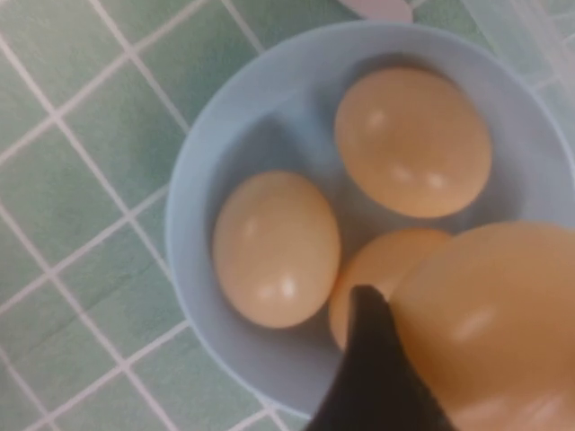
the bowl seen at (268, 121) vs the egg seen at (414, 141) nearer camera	The egg.
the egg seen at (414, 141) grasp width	4.4 cm.
